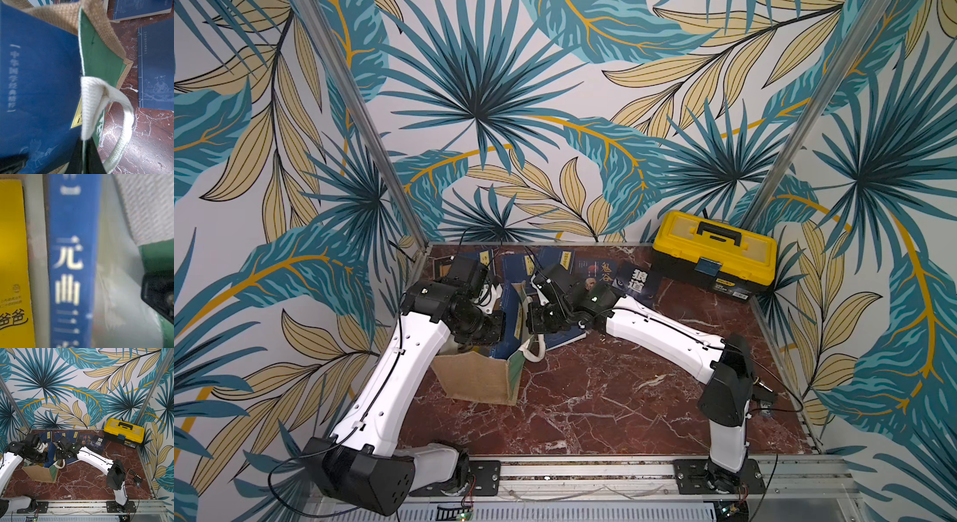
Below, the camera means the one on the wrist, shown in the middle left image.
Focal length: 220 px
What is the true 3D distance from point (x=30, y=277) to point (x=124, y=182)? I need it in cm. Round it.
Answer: Estimated: 17 centimetres.
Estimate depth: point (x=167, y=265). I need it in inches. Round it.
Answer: Maybe 4 inches.
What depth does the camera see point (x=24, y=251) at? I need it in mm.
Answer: 237 millimetres or so.
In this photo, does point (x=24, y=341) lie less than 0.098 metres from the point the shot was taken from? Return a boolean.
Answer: false
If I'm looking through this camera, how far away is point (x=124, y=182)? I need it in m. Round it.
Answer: Close to 0.10 metres.
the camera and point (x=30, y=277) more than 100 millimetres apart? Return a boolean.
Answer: true
